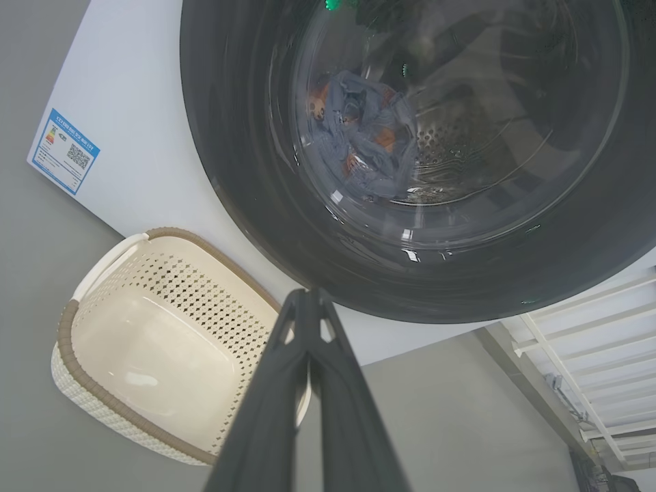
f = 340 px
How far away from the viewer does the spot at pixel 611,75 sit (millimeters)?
About 270 millimeters from the camera.
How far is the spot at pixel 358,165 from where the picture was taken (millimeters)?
Around 407 millimeters.
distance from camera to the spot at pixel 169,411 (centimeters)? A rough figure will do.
The depth is 44 centimeters.
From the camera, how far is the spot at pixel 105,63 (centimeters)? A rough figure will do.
32 centimeters from the camera.
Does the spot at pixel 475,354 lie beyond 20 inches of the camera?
Yes
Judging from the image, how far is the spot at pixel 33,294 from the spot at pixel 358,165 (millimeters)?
~415 millimeters
